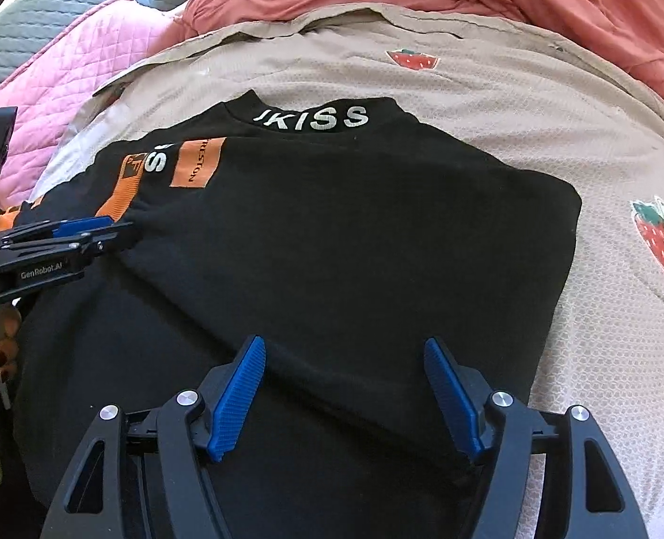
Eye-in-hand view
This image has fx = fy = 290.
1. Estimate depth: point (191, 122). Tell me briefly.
In this image, the depth of point (191, 122) is roughly 9.2 in.
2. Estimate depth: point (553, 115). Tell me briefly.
In this image, the depth of point (553, 115) is roughly 7.0 in.
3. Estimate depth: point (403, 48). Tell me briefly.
In this image, the depth of point (403, 48) is roughly 10.2 in.
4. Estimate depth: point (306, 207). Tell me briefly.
In this image, the depth of point (306, 207) is roughly 6.2 in.
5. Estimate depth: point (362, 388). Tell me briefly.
In this image, the depth of point (362, 388) is roughly 4.2 in.
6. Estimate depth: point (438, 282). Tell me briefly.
In this image, the depth of point (438, 282) is roughly 4.8 in.
